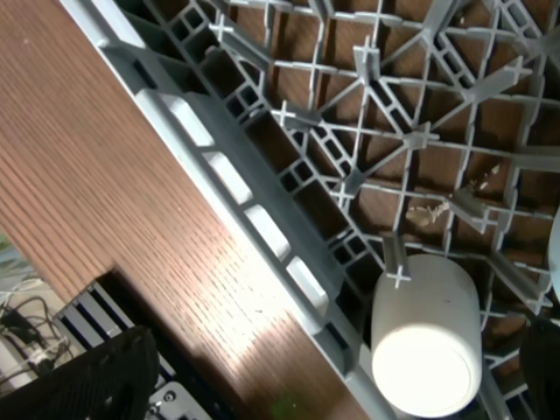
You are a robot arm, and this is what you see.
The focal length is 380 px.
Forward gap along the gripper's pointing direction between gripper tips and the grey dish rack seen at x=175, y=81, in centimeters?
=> 18.6 centimeters along the approach axis.
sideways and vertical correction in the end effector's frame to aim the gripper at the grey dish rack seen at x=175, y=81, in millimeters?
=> The gripper should go 102 millimeters to the left and 40 millimeters up.
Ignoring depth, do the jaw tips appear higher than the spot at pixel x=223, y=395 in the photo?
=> Yes.
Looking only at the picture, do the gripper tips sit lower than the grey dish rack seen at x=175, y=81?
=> Yes.
